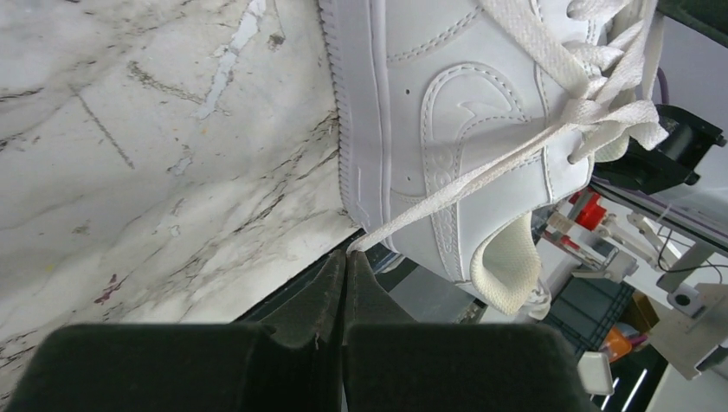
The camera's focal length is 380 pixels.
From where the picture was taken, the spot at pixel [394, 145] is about 0.162 m away.
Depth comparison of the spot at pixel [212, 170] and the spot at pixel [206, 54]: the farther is the spot at pixel [212, 170].
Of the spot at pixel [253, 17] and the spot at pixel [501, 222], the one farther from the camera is the spot at pixel [501, 222].
